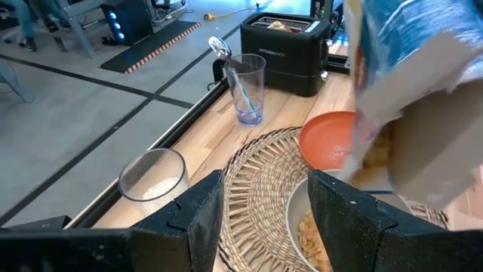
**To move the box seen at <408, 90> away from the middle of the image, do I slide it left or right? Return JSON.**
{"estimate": "right"}

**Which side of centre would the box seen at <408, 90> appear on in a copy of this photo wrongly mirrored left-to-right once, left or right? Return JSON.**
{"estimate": "left"}

